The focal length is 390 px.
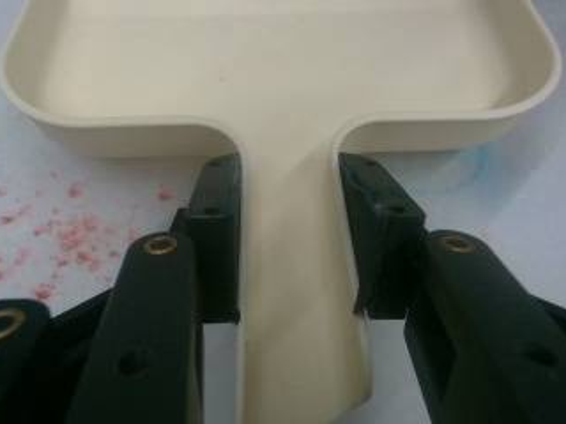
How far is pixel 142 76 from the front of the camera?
136 millimetres

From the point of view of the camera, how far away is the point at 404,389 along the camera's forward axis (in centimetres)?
11.7

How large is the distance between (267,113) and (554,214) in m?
0.11

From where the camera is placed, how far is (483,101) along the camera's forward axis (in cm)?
13.2

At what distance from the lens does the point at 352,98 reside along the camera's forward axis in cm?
13.4

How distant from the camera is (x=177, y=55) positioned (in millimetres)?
141

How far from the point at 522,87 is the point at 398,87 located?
3.7 centimetres

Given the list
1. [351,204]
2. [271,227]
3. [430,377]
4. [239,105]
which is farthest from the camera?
[239,105]

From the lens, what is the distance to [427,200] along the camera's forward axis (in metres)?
0.14

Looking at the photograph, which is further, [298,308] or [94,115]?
[94,115]

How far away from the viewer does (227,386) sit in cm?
11.5

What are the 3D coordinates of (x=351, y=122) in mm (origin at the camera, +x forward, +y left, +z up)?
(99, -17, 23)

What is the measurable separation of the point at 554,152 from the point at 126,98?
156mm

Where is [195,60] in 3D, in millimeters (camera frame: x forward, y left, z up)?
(140, 32, 56)

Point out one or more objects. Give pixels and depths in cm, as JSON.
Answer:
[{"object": "dustpan", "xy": [283, 71], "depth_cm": 13.9}]

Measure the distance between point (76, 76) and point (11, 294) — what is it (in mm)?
78

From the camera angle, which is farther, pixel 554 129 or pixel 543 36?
pixel 554 129

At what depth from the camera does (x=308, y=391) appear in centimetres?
8.9
